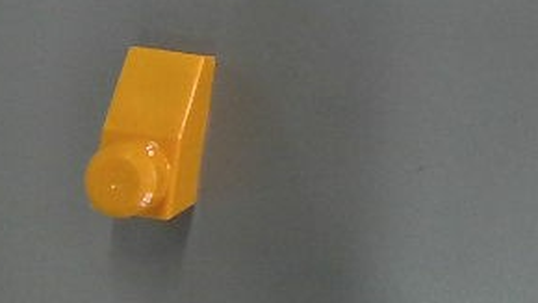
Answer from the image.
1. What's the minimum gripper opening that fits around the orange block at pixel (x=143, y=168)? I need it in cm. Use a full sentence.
Width-wise, the orange block at pixel (x=143, y=168) comes in at 4.0 centimeters.
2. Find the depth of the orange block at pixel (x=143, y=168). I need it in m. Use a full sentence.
From the lens, the orange block at pixel (x=143, y=168) is about 0.313 meters away.
